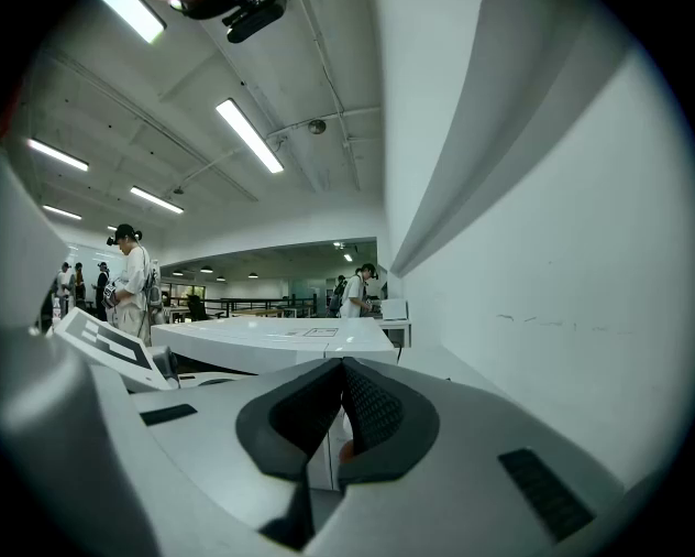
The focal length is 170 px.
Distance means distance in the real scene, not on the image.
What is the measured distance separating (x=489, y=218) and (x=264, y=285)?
5.14 m

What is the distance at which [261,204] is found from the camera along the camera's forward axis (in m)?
3.30

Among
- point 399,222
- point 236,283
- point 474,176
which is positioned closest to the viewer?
point 474,176

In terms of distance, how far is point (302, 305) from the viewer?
15.488ft

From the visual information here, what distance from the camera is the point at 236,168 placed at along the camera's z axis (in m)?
2.32

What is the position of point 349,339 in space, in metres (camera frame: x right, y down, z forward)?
(0.002, 0.087, 0.228)

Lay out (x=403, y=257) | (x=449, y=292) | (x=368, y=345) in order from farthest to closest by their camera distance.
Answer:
(x=403, y=257), (x=449, y=292), (x=368, y=345)

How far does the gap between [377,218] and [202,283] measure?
19.570 feet

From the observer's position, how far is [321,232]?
298.5 cm

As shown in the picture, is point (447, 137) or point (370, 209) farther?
point (370, 209)

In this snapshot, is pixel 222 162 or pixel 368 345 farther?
pixel 222 162

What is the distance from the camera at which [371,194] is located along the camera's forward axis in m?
2.86

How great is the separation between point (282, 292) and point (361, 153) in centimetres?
389.0

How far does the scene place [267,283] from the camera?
4.63 metres

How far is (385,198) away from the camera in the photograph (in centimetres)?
239.4

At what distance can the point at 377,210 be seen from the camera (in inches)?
110.99

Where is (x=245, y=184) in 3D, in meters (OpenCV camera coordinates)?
(-2.041, -1.889, 2.761)

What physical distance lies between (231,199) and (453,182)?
4523 millimetres

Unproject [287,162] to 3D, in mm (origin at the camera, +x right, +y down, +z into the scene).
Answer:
(-984, -1913, 2319)

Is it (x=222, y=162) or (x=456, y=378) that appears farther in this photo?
(x=222, y=162)

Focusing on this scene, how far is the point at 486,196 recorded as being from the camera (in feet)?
1.40

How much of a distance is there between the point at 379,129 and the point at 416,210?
1.70 metres

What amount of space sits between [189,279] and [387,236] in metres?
6.58
